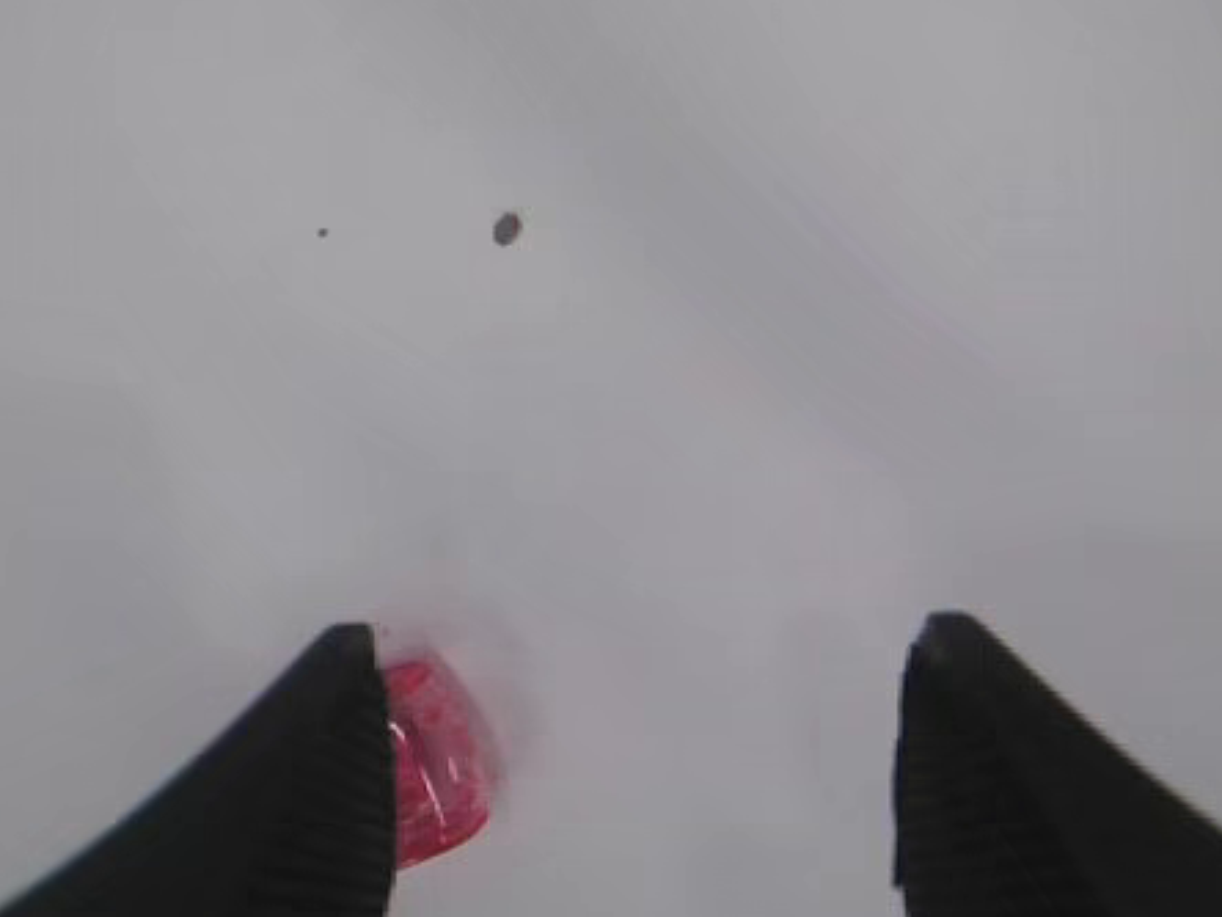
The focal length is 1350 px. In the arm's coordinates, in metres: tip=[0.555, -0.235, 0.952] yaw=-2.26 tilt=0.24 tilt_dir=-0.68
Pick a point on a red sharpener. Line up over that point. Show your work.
Red sharpener: pixel (433, 753)
Spot straight below the gripper: (626, 355)
Gap right in the picture ≈ -0.039 m
Gap up in the picture ≈ -0.078 m
Picture right, in the arm's axes = (cos(yaw), sin(yaw)) = (cos(-2.26), sin(-2.26)) = (-0.636, -0.772)
Picture up, in the arm's axes = (-sin(yaw), cos(yaw)) = (0.772, -0.636)
Move = gap right * picture right + gap up * picture up = -0.039 * (-0.636, -0.772) + (-0.078) * (0.772, -0.636) = (-0.035, 0.080) m
Target = tip + move = (0.555, -0.235) + (-0.035, 0.080) = (0.520, -0.155) m
Distance to move = sqrt((-0.035)^2 + 0.080^2) = 0.087 m
Lined up already (within 0.02 m)? 0.087 >= 0.02, so no
